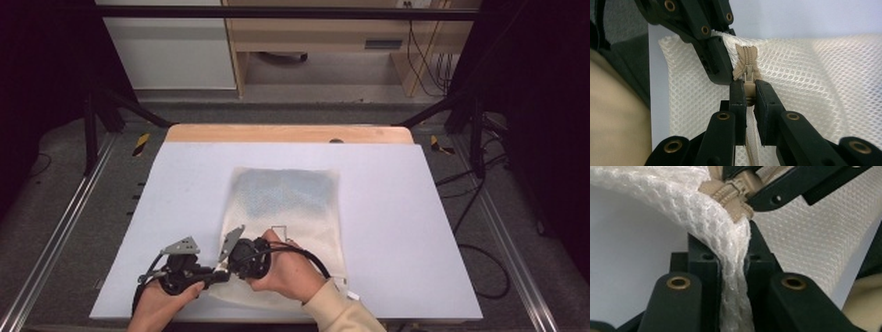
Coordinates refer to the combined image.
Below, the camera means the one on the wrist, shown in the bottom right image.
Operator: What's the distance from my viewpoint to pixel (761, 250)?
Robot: 8.2 cm, roughly.
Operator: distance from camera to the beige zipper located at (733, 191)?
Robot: Its depth is about 8.6 cm.
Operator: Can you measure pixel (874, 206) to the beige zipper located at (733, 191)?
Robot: About 15.0 cm apart.
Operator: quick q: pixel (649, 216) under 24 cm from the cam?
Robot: yep
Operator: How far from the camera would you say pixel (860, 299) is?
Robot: Its depth is about 26.4 cm.
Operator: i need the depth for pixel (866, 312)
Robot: It's about 25.3 cm away.
